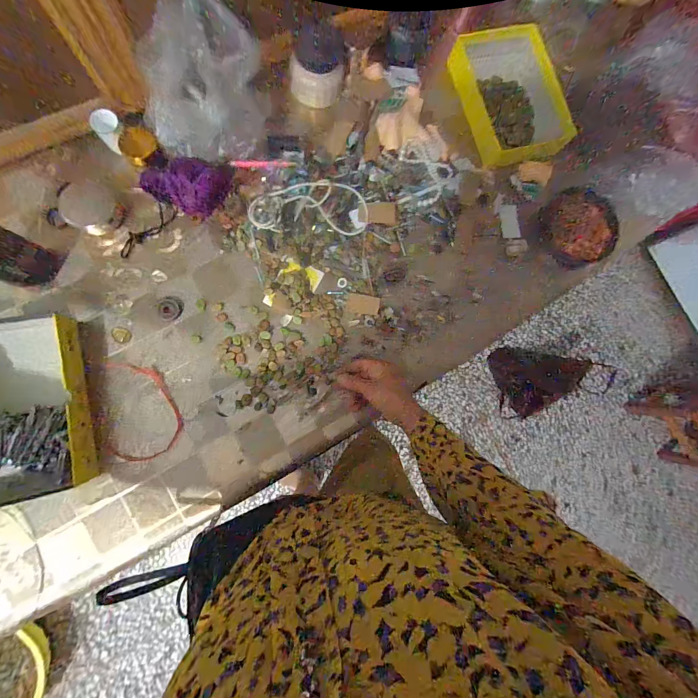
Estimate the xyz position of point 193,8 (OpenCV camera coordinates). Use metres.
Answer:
(-0.178, -0.390, 0.378)

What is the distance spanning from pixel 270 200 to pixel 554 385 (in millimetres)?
1350

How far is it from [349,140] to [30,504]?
68.7 centimetres

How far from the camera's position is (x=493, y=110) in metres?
0.616

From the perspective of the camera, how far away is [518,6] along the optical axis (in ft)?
2.001

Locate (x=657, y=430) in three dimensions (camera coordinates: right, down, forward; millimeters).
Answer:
(1323, 351, 1416)

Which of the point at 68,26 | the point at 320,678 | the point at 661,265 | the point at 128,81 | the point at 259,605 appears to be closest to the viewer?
the point at 320,678

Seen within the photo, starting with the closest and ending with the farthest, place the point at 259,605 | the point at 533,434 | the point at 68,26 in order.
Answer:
the point at 259,605, the point at 68,26, the point at 533,434

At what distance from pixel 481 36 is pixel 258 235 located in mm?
541

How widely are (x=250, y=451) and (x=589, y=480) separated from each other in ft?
4.835

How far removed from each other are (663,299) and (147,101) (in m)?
1.918

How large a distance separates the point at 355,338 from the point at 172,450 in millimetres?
313

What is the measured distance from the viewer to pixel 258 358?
0.501 meters

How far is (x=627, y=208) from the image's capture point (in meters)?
0.555

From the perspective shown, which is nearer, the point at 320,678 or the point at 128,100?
the point at 320,678

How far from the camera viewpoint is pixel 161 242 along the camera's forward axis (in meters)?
0.500

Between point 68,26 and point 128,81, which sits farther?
point 128,81

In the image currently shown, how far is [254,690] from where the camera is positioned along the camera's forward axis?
188 millimetres

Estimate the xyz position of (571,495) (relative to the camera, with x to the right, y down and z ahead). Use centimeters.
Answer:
(89.7, 59.2, 133.4)

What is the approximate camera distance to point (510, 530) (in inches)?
11.45

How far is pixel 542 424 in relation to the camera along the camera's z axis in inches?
52.55

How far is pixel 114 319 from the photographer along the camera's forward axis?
0.482m
